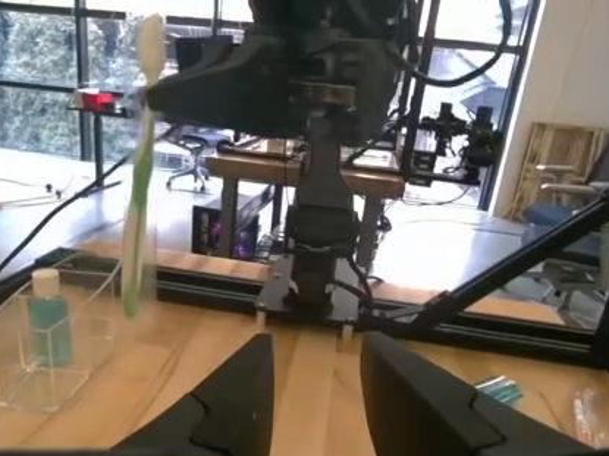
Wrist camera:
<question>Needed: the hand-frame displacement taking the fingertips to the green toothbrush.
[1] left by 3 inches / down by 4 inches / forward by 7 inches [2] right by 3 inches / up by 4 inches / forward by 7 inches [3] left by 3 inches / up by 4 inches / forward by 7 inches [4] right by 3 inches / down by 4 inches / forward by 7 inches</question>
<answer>3</answer>
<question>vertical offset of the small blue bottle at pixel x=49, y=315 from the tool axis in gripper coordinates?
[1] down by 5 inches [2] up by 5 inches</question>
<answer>1</answer>
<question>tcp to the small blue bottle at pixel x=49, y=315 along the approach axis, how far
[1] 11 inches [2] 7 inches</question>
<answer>1</answer>
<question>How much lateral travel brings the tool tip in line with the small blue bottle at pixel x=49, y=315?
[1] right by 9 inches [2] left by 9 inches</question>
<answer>2</answer>
